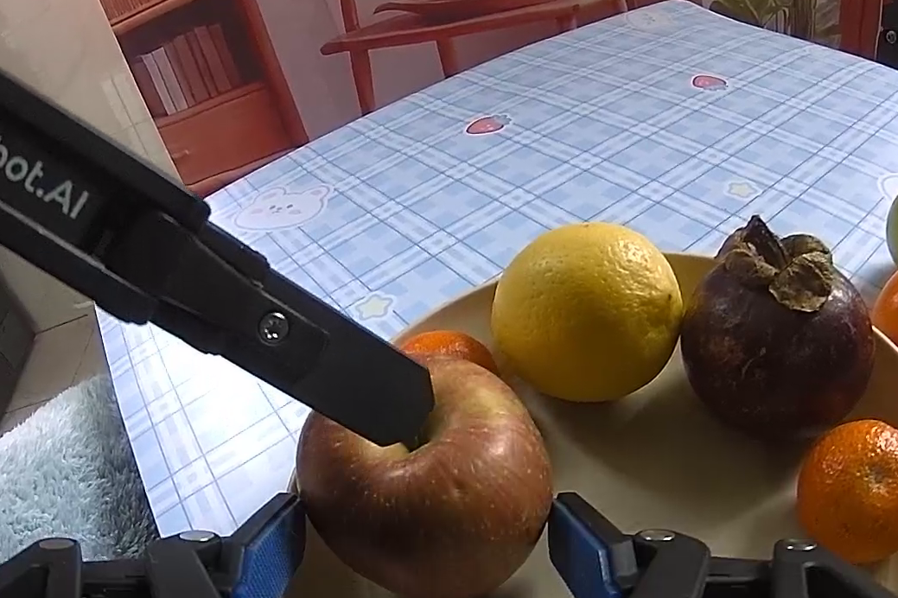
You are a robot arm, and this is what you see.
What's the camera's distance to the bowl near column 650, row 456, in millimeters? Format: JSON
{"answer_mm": 185}

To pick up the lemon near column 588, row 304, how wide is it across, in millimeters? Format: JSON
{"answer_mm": 57}

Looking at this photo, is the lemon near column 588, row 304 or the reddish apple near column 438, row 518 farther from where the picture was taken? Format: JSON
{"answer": "lemon"}

